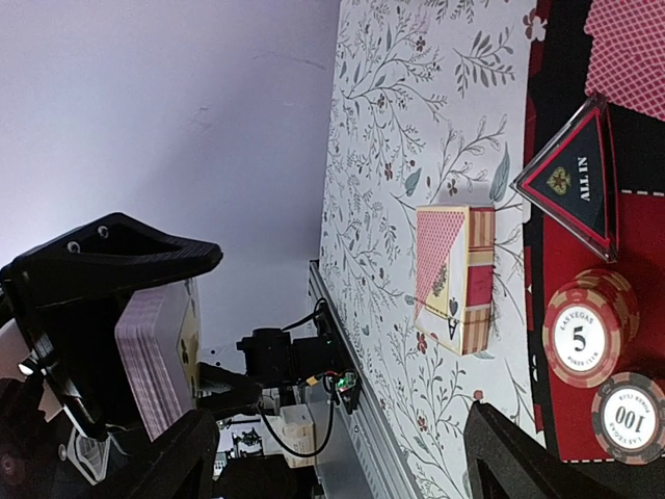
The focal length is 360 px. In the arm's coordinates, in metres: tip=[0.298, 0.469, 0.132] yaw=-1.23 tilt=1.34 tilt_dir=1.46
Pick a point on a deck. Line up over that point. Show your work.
Deck: pixel (155, 353)
Where the gripper would land: (563, 371)
Error right in the picture ~ -0.008 m
Error up in the picture ~ 0.024 m
Picture right, in the arm's axes = (cos(yaw), sin(yaw)) = (cos(-1.23), sin(-1.23)) = (0.334, -0.942)
Picture up, in the arm's axes = (-sin(yaw), cos(yaw)) = (0.942, 0.334)
Move = error right * picture right + error up * picture up = -0.008 * (0.334, -0.942) + 0.024 * (0.942, 0.334) = (0.020, 0.016) m
Goal = tip + move = (0.298, 0.469) + (0.020, 0.016) = (0.318, 0.485) m
Length of the move = sqrt(0.020**2 + 0.016**2) = 0.026 m
Already lined up (within 0.02 m)? 0.026 >= 0.02, so no
